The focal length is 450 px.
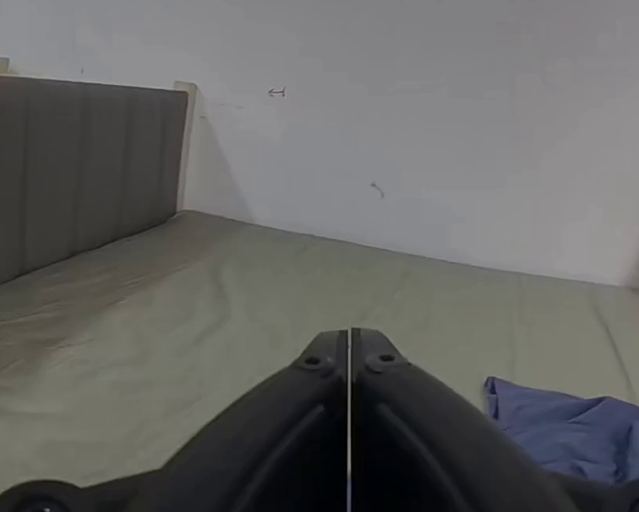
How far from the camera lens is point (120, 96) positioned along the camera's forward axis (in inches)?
35.09

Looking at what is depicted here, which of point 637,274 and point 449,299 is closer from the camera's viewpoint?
point 449,299

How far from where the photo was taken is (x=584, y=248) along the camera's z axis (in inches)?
46.45

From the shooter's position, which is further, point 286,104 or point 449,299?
point 286,104

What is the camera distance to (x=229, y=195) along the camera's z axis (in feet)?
4.385

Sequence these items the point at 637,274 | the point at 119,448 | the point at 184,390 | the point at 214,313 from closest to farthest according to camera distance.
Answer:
the point at 119,448 < the point at 184,390 < the point at 214,313 < the point at 637,274

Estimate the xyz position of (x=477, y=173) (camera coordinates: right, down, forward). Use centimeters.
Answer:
(44.0, -21.9, 117.8)

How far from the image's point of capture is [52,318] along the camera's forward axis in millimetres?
634

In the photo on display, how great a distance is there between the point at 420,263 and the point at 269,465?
1163 millimetres

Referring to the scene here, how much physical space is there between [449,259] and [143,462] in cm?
102.1

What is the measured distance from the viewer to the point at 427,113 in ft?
3.792

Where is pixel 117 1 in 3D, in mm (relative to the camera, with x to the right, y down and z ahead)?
(-699, -807, 1227)

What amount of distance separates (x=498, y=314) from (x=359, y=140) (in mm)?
609

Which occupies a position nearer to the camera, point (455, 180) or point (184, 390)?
point (184, 390)

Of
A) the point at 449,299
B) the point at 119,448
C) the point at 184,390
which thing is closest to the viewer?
the point at 119,448

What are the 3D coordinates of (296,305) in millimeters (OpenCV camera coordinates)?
(-43, 96, 857)

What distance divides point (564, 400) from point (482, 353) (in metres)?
0.181

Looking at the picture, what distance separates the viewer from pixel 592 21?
0.979m

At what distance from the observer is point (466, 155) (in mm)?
1169

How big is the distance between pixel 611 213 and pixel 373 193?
0.716 metres

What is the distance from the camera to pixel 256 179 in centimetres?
130.6

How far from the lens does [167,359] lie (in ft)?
2.022

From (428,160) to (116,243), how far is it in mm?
840
